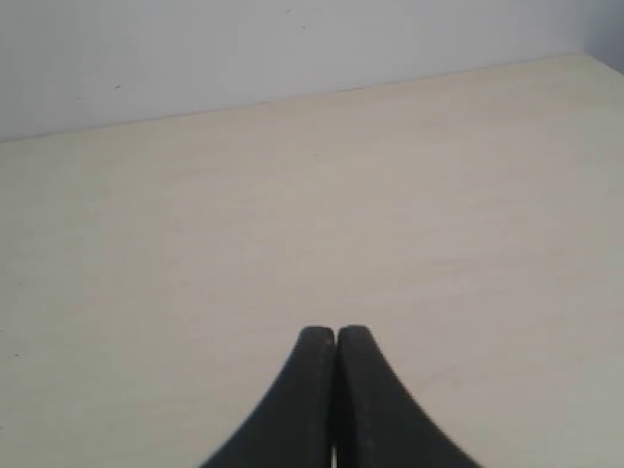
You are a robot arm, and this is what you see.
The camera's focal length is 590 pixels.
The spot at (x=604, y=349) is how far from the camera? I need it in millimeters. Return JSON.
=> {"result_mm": 333}
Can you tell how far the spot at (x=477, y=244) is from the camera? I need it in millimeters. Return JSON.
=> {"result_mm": 417}
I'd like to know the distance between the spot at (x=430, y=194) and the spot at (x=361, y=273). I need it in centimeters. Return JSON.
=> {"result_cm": 10.6}
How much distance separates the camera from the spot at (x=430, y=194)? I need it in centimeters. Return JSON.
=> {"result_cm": 47.2}
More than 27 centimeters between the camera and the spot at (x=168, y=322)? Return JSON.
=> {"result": true}
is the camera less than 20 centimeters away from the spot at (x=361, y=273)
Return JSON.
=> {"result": false}
